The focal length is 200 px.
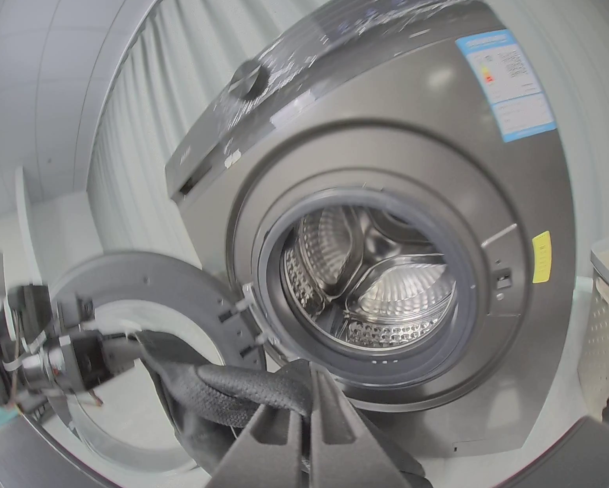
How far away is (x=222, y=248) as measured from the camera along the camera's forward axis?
0.362 metres

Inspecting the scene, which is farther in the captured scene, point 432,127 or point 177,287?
point 177,287

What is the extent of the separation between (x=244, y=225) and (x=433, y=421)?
0.484 m

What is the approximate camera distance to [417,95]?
0.159m

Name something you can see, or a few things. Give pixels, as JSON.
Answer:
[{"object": "cloth", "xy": [238, 387]}]

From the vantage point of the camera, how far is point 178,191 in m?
0.369

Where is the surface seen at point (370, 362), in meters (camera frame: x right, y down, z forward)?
(0.127, 0.225, 0.343)

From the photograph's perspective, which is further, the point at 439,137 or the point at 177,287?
the point at 177,287

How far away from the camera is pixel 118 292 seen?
25.1 centimetres

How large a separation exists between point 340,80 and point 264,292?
32.5 centimetres

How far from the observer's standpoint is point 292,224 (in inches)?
11.26

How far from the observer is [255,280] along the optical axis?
1.173 feet

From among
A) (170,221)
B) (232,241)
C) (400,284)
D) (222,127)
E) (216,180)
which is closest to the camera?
(222,127)

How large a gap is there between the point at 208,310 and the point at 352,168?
31.2cm

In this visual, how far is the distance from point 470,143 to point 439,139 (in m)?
0.030

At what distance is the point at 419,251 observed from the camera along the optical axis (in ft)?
1.559

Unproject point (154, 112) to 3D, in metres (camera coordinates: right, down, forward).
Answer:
(-1.066, -0.959, 1.109)

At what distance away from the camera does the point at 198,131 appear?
306 mm
